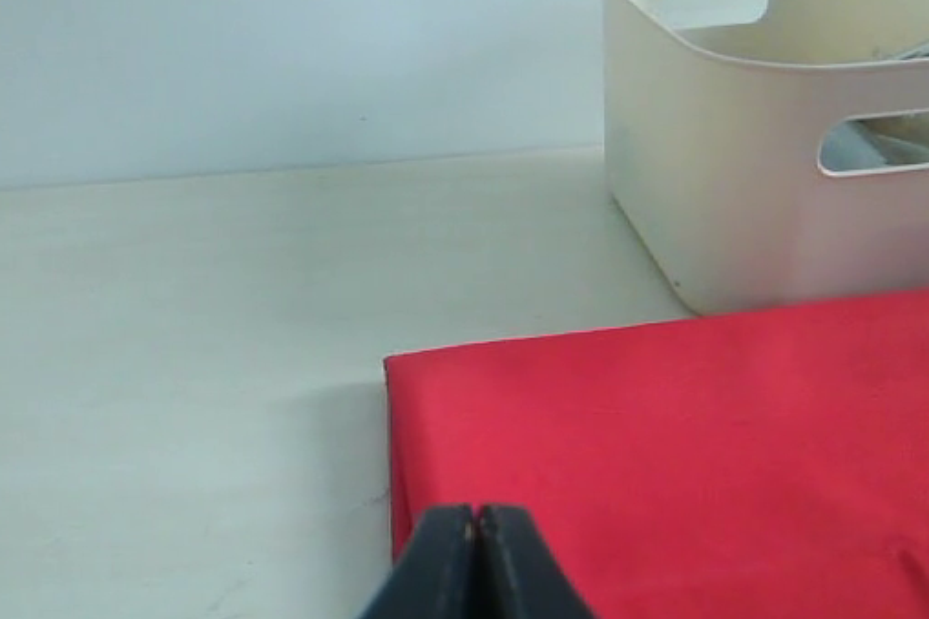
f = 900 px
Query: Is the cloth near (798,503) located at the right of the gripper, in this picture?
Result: Yes
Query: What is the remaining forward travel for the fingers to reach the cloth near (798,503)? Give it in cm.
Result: Roughly 20.9 cm
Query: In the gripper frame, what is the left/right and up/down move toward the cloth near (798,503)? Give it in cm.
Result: 12.7 cm right / 11.7 cm down
